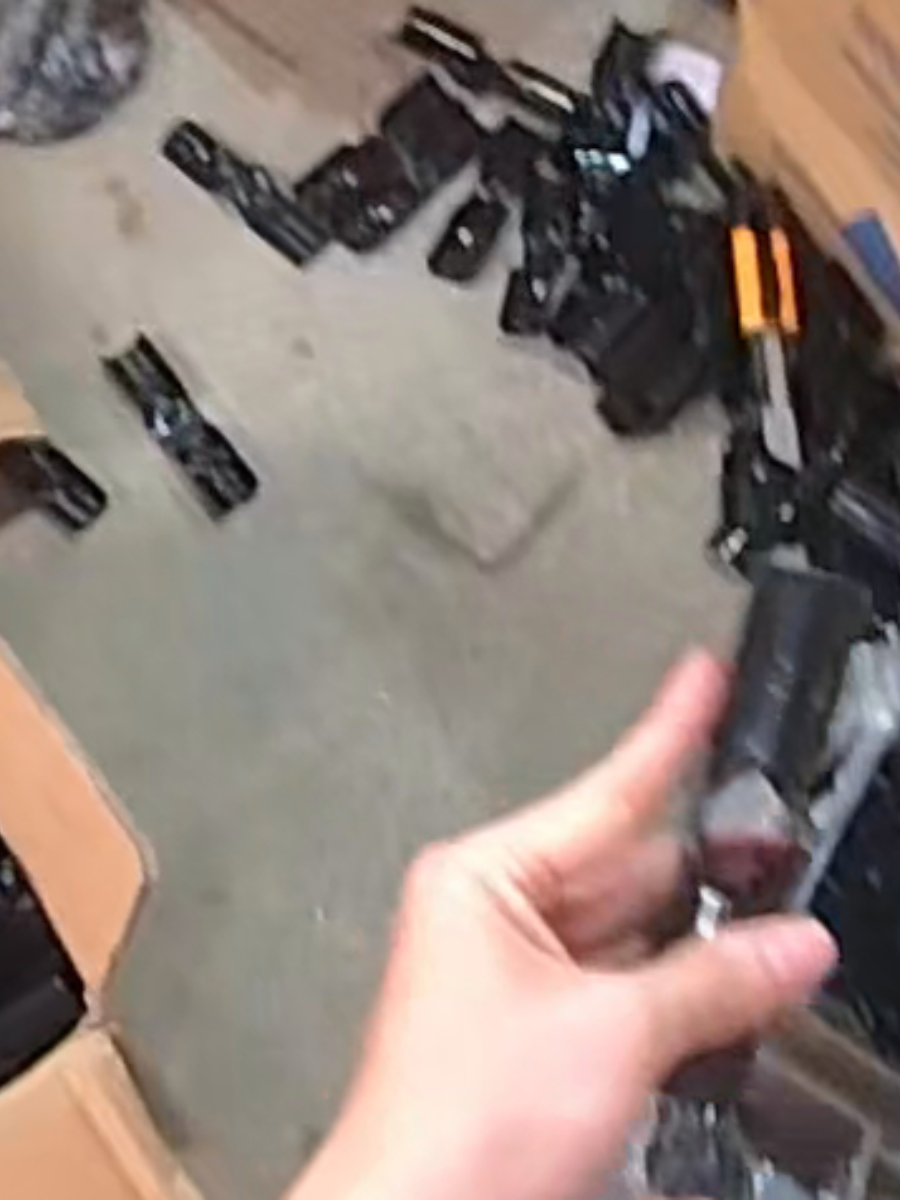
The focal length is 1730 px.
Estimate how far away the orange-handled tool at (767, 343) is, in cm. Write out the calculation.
Edge pixels: (759, 231), (782, 465)
True size across the view ≈ 13.7 cm
Size in the image = sqrt((782 - 759)^2 + (465 - 231)^2) = 235 px
Depth = focal length * true size / size in the image = 1730 * 13.7 / 235 = 100.9 cm
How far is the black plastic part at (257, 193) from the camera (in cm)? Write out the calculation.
Edge pixels: (171, 127), (322, 252)
True size across the view ≈ 12.5 cm
Size in the image = sqrt((322 - 171)^2 + (252 - 127)^2) = 196 px
Depth = focal length * true size / size in the image = 1730 * 12.5 / 196 = 110.3 cm
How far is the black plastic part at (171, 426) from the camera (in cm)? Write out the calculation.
Edge pixels: (122, 347), (241, 506)
True size across the view ≈ 11.8 cm
Size in the image = sqrt((241 - 122)^2 + (506 - 347)^2) = 199 px
Depth = focal length * true size / size in the image = 1730 * 11.8 / 199 = 102.6 cm
